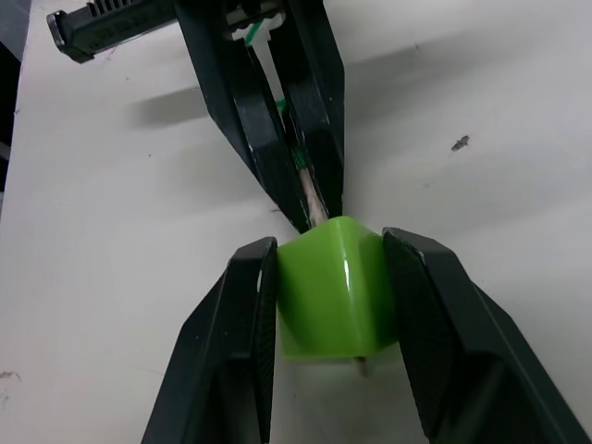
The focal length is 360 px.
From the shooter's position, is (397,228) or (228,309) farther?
(397,228)

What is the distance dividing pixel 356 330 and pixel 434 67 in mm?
92

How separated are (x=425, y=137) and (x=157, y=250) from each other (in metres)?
0.089

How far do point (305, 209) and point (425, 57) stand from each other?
0.239 ft

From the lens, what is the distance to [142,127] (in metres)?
0.134

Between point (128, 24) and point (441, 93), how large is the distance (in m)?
0.100

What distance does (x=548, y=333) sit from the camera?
0.272 feet

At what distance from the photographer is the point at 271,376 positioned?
2.95 inches

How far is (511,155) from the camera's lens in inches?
4.05

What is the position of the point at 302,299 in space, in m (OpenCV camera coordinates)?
(0.001, 0.019, 0.087)

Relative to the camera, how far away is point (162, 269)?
10.8cm

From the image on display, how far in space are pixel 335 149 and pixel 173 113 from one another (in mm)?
72

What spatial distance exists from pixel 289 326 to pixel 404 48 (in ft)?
0.334

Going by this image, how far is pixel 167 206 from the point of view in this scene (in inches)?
4.59

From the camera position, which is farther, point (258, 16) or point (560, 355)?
point (258, 16)

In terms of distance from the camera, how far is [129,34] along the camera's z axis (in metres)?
0.114

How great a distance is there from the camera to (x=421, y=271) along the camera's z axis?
71 mm

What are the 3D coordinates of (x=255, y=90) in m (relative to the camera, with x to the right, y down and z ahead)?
(-0.010, -0.033, 0.093)

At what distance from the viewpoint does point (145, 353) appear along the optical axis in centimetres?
9.9

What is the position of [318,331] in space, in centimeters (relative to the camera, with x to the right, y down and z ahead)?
(0.5, 2.6, 8.2)
